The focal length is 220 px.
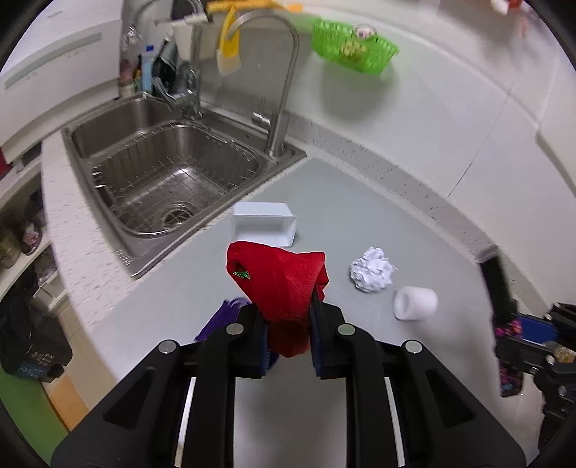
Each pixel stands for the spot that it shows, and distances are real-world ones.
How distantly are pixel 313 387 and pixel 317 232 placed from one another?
0.674 ft

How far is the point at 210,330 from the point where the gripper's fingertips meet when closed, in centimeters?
11.1

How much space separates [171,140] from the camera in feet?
1.55

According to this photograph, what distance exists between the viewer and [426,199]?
39.5 centimetres

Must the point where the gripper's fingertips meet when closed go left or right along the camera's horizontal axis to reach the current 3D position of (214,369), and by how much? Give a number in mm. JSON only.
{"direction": "left", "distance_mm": 21}

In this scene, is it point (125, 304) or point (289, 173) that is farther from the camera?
point (289, 173)

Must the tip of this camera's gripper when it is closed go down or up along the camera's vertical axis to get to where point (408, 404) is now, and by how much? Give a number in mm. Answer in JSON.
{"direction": "down", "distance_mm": 18}

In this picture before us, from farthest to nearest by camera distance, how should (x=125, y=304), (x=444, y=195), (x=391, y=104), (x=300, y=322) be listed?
(x=444, y=195) > (x=391, y=104) > (x=125, y=304) > (x=300, y=322)

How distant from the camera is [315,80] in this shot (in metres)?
0.39

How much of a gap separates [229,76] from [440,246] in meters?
0.67

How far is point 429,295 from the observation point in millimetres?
230

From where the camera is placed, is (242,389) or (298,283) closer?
(298,283)

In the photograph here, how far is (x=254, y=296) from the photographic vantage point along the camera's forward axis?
0.09m

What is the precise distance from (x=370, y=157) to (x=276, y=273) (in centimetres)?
41.1

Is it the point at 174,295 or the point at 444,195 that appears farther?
the point at 444,195

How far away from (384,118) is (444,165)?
0.497ft

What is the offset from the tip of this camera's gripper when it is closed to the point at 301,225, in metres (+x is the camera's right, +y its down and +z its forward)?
(0.020, -0.046, 0.189)

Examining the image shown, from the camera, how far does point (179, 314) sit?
202 mm

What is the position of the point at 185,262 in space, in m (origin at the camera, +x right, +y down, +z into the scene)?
(-0.121, 0.034, 0.242)

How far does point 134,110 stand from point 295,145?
0.67 metres

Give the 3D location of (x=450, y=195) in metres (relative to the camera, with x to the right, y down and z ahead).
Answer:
(0.337, -0.079, 0.365)

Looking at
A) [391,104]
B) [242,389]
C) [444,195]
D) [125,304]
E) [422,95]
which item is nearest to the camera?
[242,389]

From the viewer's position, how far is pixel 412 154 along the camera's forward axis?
37.4cm

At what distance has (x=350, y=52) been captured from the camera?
0.819 feet

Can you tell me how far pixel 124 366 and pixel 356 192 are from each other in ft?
1.47

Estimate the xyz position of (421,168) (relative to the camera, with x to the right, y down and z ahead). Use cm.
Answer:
(27.0, -13.2, 37.7)

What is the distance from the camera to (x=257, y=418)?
15.2cm
